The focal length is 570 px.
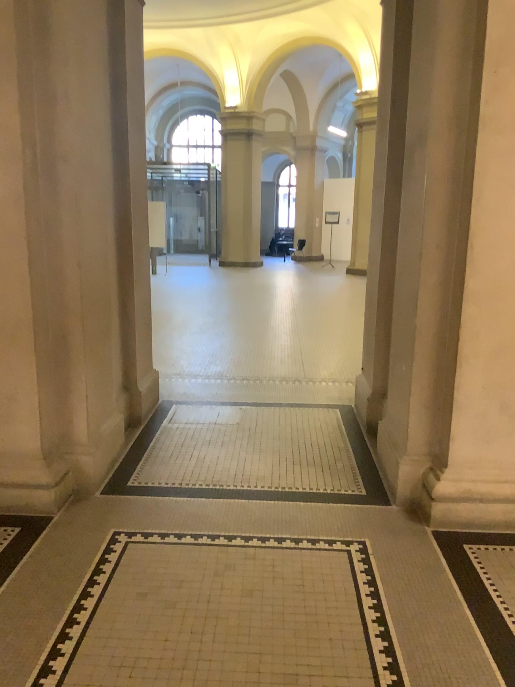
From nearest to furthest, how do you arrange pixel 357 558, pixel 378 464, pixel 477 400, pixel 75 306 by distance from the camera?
pixel 357 558 → pixel 477 400 → pixel 75 306 → pixel 378 464

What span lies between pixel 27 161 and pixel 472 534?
2.80 m

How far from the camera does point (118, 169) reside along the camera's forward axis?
3.47m

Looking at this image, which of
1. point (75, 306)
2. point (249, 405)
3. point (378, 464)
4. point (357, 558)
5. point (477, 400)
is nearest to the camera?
point (357, 558)

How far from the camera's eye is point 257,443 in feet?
12.8

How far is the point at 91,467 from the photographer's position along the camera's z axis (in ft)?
10.3

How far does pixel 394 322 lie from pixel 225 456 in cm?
144

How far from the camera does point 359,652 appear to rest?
2041 millimetres

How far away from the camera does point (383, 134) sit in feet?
12.6

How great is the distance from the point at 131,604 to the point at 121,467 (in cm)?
130

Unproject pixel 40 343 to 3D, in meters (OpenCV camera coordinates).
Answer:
(-1.09, 0.04, 2.87)

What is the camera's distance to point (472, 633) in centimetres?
214

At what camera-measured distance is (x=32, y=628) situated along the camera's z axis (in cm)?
211

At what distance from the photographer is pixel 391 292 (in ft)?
13.0

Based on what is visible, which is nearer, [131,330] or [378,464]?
[378,464]

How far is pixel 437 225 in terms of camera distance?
2801 mm

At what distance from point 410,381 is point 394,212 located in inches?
52.5

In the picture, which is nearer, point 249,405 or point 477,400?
point 477,400

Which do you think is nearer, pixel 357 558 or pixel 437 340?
pixel 357 558

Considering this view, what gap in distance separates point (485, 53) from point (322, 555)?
2370mm

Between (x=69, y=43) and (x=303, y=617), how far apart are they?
9.45 feet

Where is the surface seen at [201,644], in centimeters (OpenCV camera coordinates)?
(-20, 111, 206)

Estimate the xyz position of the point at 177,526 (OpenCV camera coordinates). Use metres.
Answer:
(-0.39, 0.94, 2.83)
